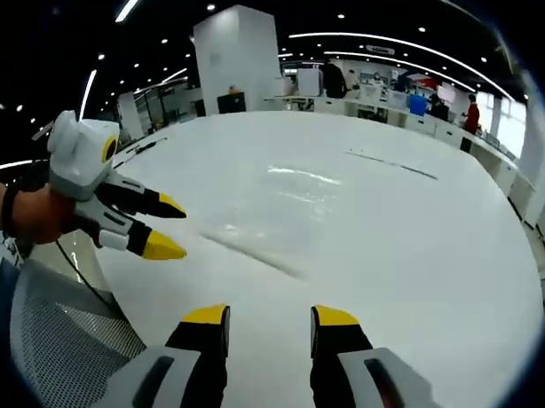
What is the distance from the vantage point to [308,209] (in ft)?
0.989

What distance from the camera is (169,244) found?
6.37 inches

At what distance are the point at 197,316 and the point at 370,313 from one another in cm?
17.0

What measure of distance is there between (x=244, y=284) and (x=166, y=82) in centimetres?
589.7

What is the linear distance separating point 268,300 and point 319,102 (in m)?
2.269

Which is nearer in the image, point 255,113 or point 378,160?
point 378,160

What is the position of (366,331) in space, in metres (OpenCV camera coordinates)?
(0.094, 0.125, 0.137)

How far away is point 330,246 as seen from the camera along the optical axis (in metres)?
0.235

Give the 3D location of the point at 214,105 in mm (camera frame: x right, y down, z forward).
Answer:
(-784, -1369, 2223)

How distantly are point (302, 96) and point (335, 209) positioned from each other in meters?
2.173

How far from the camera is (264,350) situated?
0.444 feet

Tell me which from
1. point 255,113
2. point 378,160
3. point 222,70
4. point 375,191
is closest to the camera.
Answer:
point 375,191

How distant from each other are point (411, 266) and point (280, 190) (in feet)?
0.854

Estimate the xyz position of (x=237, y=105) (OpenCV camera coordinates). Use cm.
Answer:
(-42.2, -121.0, 204.5)

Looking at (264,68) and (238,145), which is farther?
(264,68)

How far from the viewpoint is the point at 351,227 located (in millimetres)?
258

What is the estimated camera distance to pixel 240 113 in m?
1.249

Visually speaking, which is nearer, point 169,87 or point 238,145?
point 238,145

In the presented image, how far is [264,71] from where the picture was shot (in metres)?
2.111

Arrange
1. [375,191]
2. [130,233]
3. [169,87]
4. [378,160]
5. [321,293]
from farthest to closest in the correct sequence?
[169,87] > [378,160] > [375,191] > [321,293] > [130,233]

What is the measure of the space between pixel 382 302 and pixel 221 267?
0.198 m

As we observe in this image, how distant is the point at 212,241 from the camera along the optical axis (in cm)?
26.0

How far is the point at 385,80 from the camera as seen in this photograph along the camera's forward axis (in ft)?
11.114
